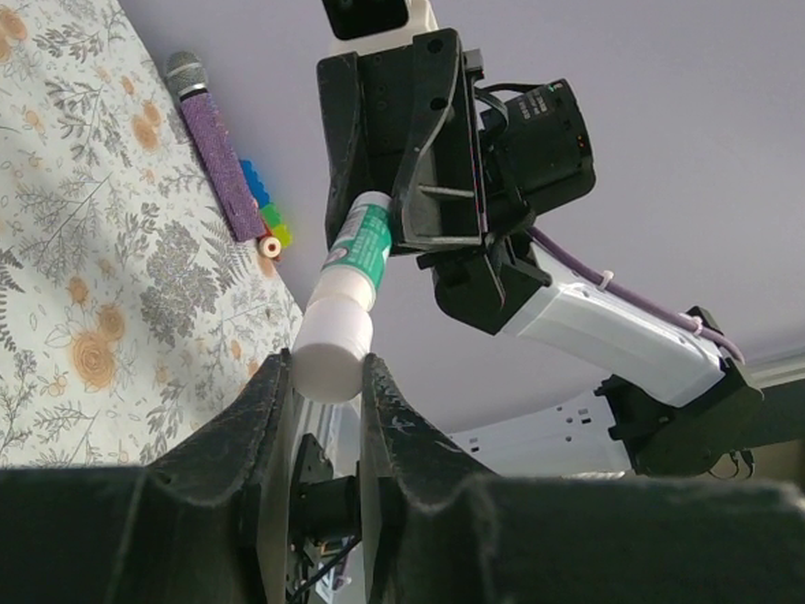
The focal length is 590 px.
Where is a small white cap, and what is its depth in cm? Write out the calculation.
Position in the image: (332, 343)
Edges: (295, 342), (363, 357)
Size in the image = sqrt((363 - 295)**2 + (357 - 342)**2) = 70 px
True size ~ 1.7 cm
Distance from the camera = focal length * true size / size in the image = 590 * 1.7 / 70 = 14.3 cm
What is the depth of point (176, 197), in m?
0.638
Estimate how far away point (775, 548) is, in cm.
3.1
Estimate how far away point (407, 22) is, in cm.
29.9
